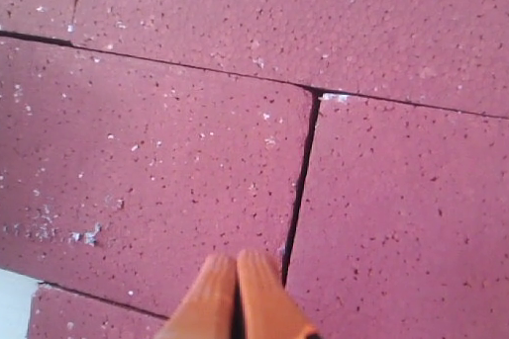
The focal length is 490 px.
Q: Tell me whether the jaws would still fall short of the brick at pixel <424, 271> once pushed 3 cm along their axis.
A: yep
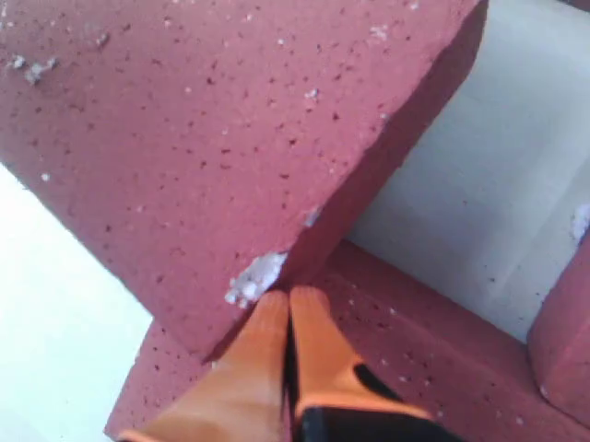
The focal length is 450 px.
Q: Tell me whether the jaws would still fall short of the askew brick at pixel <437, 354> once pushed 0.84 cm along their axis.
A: yep
